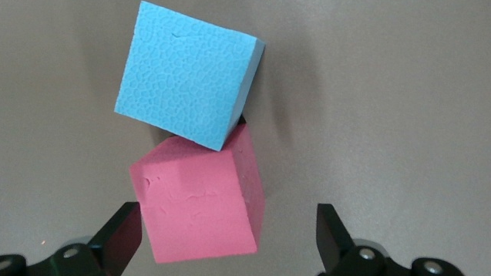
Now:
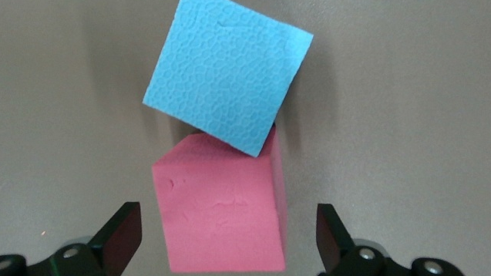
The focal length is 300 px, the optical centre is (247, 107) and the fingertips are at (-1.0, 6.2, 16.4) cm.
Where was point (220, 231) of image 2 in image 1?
[196, 221]
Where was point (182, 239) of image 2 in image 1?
[162, 231]
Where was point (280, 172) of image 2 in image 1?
[251, 162]
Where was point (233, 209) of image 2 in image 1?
[205, 200]
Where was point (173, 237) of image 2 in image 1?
[154, 231]
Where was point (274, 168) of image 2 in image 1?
[240, 160]
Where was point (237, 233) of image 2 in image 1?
[211, 222]
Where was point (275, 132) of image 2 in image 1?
[245, 126]
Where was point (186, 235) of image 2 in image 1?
[165, 228]
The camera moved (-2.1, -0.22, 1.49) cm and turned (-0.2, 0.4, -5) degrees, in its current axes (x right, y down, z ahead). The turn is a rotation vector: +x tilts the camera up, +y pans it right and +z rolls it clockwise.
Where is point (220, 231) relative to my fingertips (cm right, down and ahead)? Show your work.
Same point in image 1: (196, 221)
Lens distortion: small
Corrected for the turn = (196, 221) rotated by (0.2, -0.4, 5) degrees = (184, 215)
Shift in x = 184 − 220 = -36 px
Pixels from centre = 184 − 247 = -63 px
Depth = (focal length × move right − pixels from centre × move ahead) ÷ shift = (300 × (-2.1) − (-63) × 1.49) ÷ (-36) = (-630 − (-93.87)) ÷ (-36) = -536.13 ÷ (-36) = 14.9 cm
Right of the camera = (x − centre x) × depth ÷ focal length = (220 − 247) × 14.9 ÷ 300 = -1.3 cm
Down from the camera = (y − centre y) × depth ÷ focal length = (231 − 107) × 14.9 ÷ 300 = 6.2 cm
From the fingertips = (right, down, depth) − fingertips = (-1.3, 6.2, 14.9) − (-1.0, 6.2, 16.4) = (-0.3, 0.0, -1.5) cm
Between the fingers? yes
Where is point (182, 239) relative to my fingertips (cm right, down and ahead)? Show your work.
Same point in image 1: (162, 231)
Lens distortion: small
Corrected for the turn = (162, 231) rotated by (0.2, -0.4, 5) degrees = (149, 222)
Shift in x = 149 − 182 = -33 px
Pixels from centre = 149 − 247 = -98 px
Depth = (focal length × move right − pixels from centre × move ahead) ÷ shift = (300 × (-2.1) − (-98) × 1.49) ÷ (-33) = (-630 − (-146.02)) ÷ (-33) = -483.98 ÷ (-33) = 14.7 cm
Right of the camera = (x − centre x) × depth ÷ focal length = (182 − 247) × 14.7 ÷ 300 = -3.2 cm
Down from the camera = (y − centre y) × depth ÷ focal length = (239 − 107) × 14.7 ÷ 300 = 6.5 cm
From the fingertips = (right, down, depth) − fingertips = (-3.2, 6.5, 14.7) − (-1.0, 6.2, 16.4) = (-2.2, 0.3, -1.7) cm
Between the fingers? maybe
